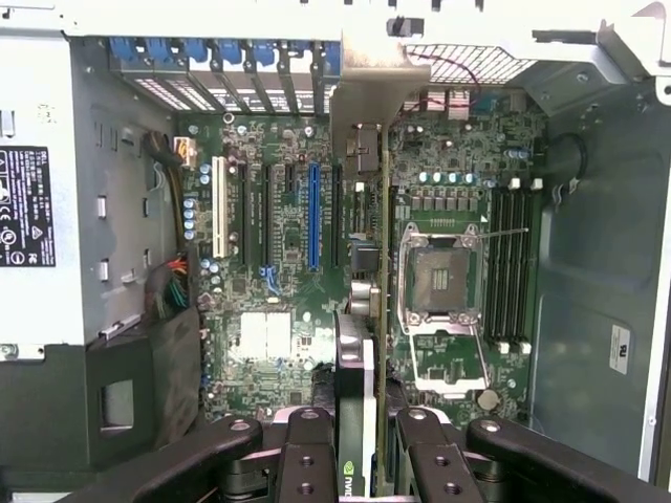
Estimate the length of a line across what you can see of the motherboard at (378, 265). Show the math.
True size ≈ 30.3 cm
Endpoints: (199, 272), (536, 259)
Size in pixels = √((536 - 199)² + (272 - 259)²) = 337 px
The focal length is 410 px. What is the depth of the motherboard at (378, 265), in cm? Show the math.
Distance = focal length × true size / size in pixels = 410 × 30.3 / 337 = 36.9 cm
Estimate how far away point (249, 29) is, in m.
0.207
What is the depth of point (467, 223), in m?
0.370
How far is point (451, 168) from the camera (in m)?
0.365
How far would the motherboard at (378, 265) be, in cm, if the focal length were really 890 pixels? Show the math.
Distance = focal length × true size / size in pixels = 890 × 30.3 / 337 = 80.0 cm
